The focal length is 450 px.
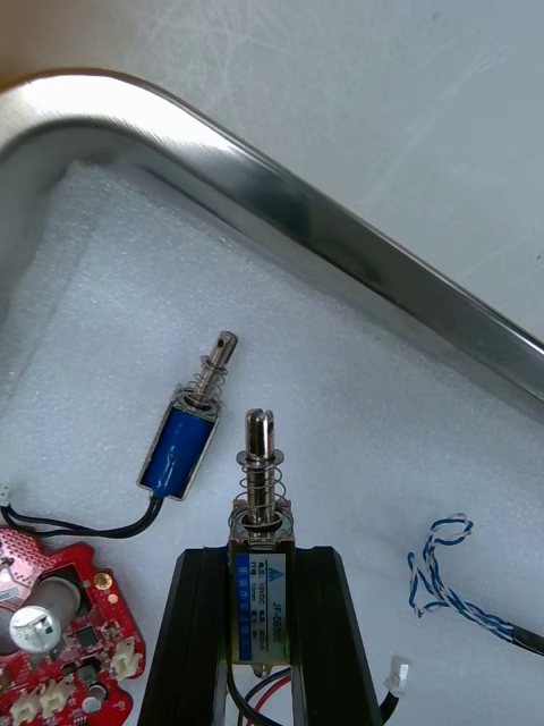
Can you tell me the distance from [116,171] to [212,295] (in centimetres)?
4.2

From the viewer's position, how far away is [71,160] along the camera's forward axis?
0.364 ft

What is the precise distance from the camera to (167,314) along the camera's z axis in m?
0.133

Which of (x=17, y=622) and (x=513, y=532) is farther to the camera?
(x=513, y=532)

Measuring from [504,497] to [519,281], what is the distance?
2.90 inches

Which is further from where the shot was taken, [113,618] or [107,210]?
[113,618]

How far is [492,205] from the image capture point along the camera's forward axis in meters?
0.131

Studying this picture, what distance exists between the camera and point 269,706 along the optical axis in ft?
0.570

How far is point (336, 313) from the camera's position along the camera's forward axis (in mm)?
135

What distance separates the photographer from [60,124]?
9.5cm

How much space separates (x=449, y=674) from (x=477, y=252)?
0.526 feet

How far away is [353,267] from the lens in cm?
10.4

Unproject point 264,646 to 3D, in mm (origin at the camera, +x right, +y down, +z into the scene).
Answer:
(1, 62, 93)

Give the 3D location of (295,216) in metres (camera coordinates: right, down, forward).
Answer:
(0.008, -0.031, 0.101)

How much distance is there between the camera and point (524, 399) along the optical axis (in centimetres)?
14.2

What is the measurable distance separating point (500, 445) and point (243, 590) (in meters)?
0.101

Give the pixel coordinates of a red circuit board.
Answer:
(64, 636)

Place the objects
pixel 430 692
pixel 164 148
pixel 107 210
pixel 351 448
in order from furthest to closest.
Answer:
pixel 430 692, pixel 351 448, pixel 107 210, pixel 164 148
